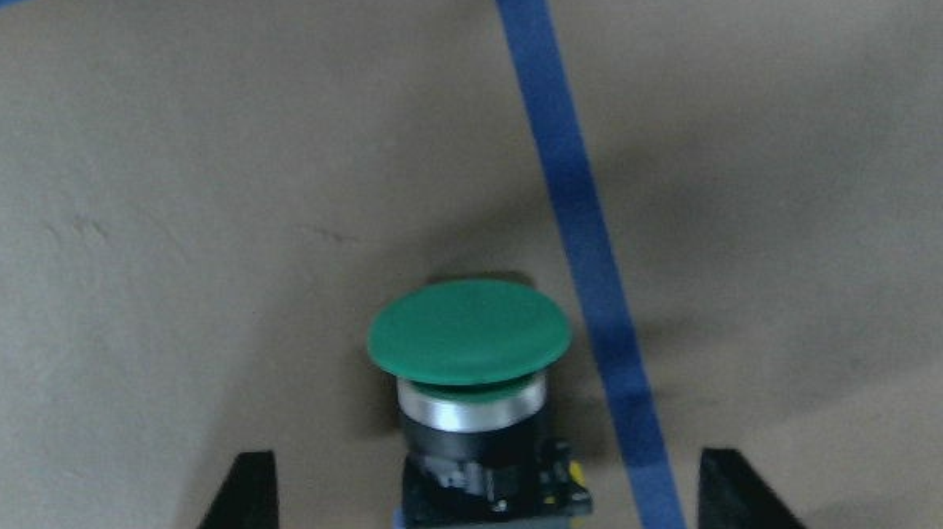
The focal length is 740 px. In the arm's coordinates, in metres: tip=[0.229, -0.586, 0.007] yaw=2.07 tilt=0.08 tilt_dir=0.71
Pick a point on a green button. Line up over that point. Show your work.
Green button: pixel (472, 331)
Where the gripper would land: (492, 464)
Offset right in the image ≈ -0.005 m
Offset up in the image ≈ 0.036 m
Image right, in the arm's axes = (cos(yaw), sin(yaw)) = (cos(2.07), sin(2.07)) = (-0.479, 0.878)
Image up, in the arm's axes = (-sin(yaw), cos(yaw)) = (-0.878, -0.479)
Move = offset right × image right + offset up × image up = -0.005 × (-0.479, 0.878) + 0.036 × (-0.878, -0.479) = (-0.029, -0.022) m
Target = tip + move = (0.229, -0.586) + (-0.029, -0.022) = (0.200, -0.608) m
Distance to move = √((-0.029)² + (-0.022)²) = 0.036 m
Lined up before the move (within 0.02 m)? 0.036 ≥ 0.02, so no
